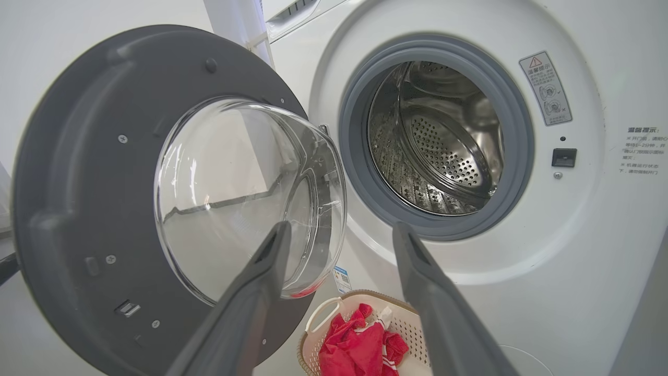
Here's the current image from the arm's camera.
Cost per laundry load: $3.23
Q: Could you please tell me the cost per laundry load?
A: $3.23 per load
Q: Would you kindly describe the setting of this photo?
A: It is an indoor laundry spot, right in front of a white front-loading machine.
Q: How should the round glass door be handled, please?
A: Swing it gently on its hinge and avoid knocking the glass or forcing it.
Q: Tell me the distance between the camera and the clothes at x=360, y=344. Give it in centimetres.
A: ~46.6 centimetres
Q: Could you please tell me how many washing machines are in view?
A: There is one washing machine in view.
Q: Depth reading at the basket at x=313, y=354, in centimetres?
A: ~49.9 centimetres
